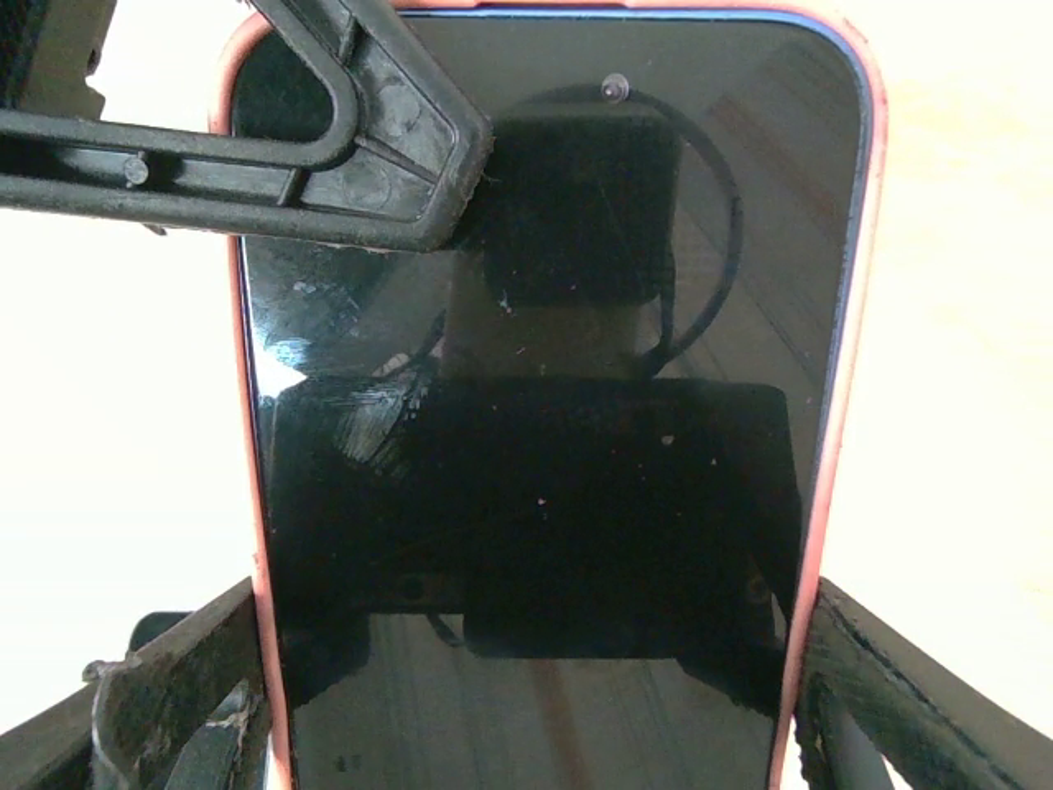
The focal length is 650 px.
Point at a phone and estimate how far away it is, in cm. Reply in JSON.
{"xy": [538, 432], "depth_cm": 7.7}
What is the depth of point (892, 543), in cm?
19.1
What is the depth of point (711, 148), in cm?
6.8
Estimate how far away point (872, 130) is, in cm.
6.8
